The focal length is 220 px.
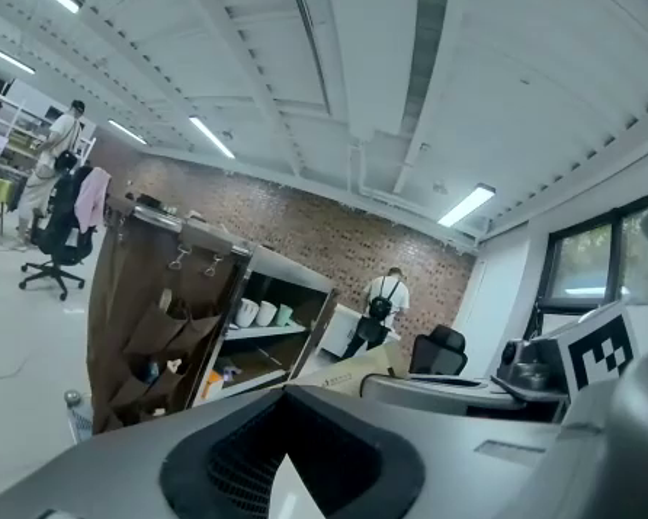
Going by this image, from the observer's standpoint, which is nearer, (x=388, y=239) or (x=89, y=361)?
(x=89, y=361)

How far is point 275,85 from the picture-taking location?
82.55 inches

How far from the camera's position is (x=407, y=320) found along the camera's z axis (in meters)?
3.390

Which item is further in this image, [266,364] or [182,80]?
[182,80]

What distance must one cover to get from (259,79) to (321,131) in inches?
40.55

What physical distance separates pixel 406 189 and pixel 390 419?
370.1 centimetres

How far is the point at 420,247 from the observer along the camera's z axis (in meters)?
3.571

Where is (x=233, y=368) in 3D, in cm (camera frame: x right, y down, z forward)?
(-39.5, 50.1, 86.8)

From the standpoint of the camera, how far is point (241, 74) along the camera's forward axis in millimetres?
1813

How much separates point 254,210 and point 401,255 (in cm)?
261.5

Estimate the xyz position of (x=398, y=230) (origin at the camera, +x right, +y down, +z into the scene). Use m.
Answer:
(1.233, -0.474, 3.630)

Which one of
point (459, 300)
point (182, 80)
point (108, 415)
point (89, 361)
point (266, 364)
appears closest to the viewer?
point (108, 415)

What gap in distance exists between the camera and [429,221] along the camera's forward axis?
11.692 ft

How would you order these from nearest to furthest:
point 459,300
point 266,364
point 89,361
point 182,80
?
point 89,361 → point 266,364 → point 182,80 → point 459,300

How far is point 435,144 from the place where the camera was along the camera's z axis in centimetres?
222.6

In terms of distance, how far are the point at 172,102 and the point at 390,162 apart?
339.4 centimetres

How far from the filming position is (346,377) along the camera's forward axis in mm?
166

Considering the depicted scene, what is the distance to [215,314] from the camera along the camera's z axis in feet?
1.772

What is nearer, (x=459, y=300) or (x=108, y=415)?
(x=108, y=415)

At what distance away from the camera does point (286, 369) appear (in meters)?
1.193

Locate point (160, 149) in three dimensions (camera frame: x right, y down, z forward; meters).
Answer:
(-3.625, -2.648, 3.855)

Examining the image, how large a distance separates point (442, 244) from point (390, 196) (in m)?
1.199

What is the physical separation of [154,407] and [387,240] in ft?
11.751
